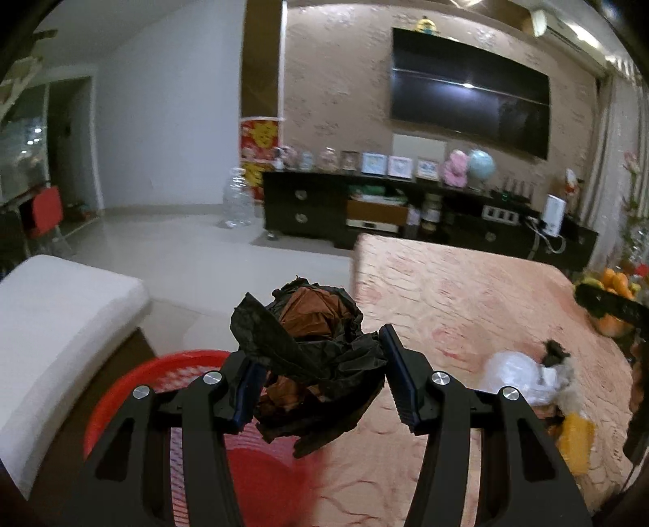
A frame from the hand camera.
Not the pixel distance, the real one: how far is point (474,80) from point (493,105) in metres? 0.20
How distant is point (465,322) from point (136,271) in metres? 1.63
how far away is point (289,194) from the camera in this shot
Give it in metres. 1.38
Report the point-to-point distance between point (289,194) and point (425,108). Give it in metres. 1.03
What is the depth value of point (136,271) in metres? 1.23
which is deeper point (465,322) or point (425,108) point (425,108)
